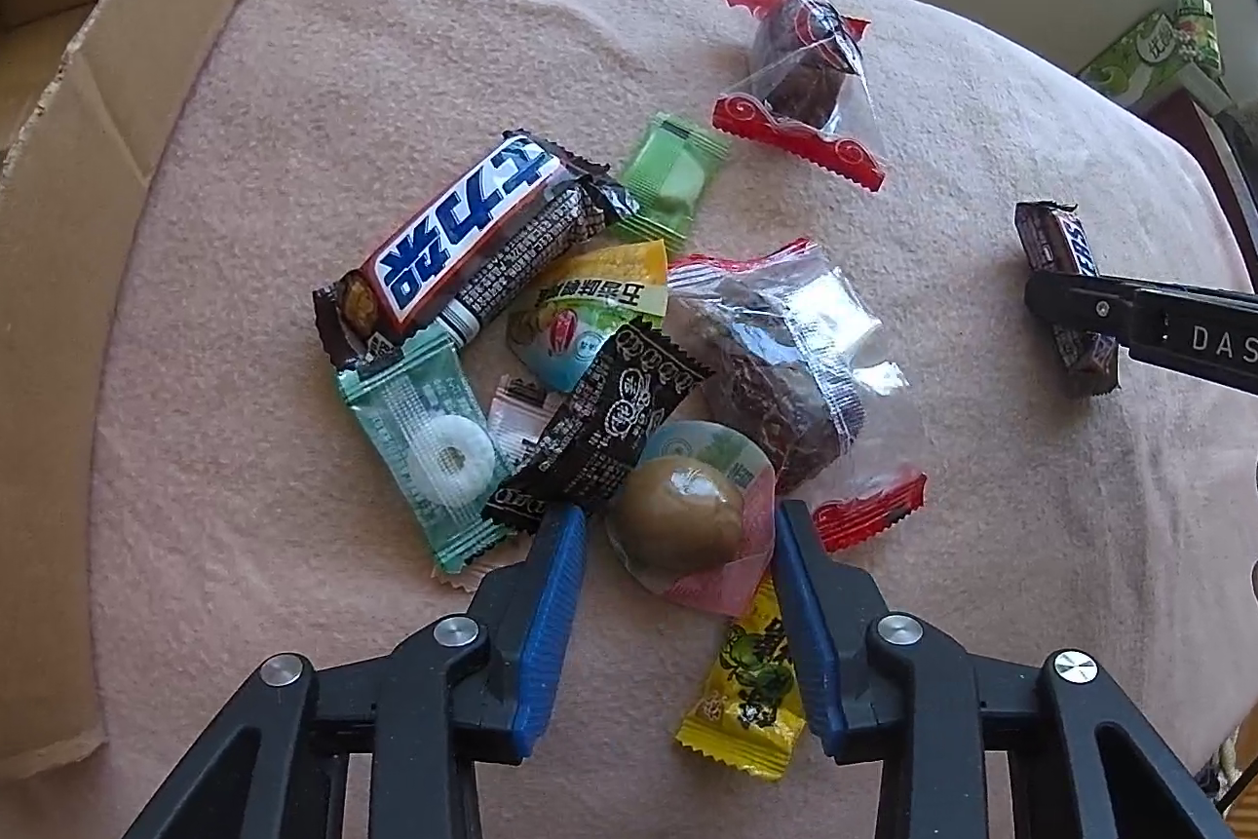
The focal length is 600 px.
Operator: Treated as a south-up map, would the yellow packet at <745, 720> lie to the south of the black candy wrapper at <637, 377>?
Robot: no
Operator: If a banner gradually covered the image from the top down, which of the black candy wrapper at <637, 377> or the yellow packet at <745, 720> would be hidden first?
Robot: the black candy wrapper
